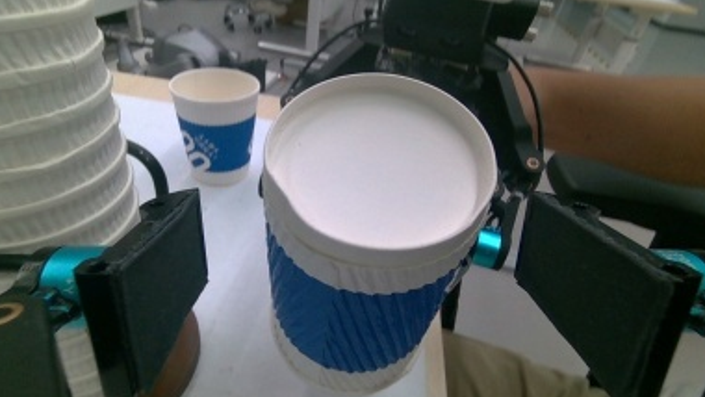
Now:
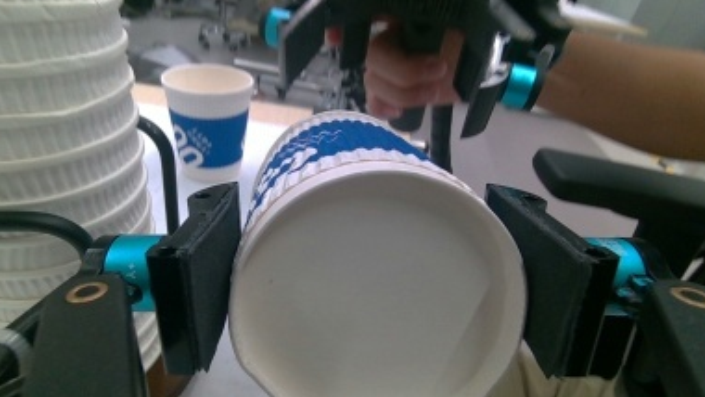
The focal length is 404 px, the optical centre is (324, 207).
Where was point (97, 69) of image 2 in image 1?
[77, 120]
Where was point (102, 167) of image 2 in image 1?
[88, 207]
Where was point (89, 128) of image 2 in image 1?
[72, 175]
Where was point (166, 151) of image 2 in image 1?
[158, 174]
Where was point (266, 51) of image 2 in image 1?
[291, 32]
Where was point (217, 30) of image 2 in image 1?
[242, 12]
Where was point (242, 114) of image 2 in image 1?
[249, 119]
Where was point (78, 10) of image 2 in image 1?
[54, 70]
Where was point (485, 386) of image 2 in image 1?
out of view
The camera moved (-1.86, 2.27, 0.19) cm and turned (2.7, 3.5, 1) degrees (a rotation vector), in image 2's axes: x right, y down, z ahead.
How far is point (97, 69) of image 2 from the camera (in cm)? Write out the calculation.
Same point in image 1: (77, 120)
Lens distortion: small
Without the rotation = (77, 120) rotated by (-2.7, -3.5, -1) degrees = (43, 141)
Shift in y = 141 - 69 = 72 px
Pixels from centre = 141 - 207 = -66 px
Depth = (focal length * move down - pixels from centre * move ahead) / shift = (404 * 2.27 - (-66) * 0.19) / 72 = (917.08 - (-12.54)) / 72 = 929.62 / 72 = 12.9 cm
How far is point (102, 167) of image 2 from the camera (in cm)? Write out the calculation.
Same point in image 1: (88, 207)
Lens distortion: small
Without the rotation = (88, 207) rotated by (-2.7, -3.5, -1) degrees = (53, 231)
Shift in y = 231 - 167 = 64 px
Pixels from centre = 231 - 207 = 24 px
Depth = (focal length * move down - pixels from centre * move ahead) / shift = (404 * 2.27 - 24 * 0.19) / 64 = (917.08 - 4.56) / 64 = 912.52 / 64 = 14.3 cm
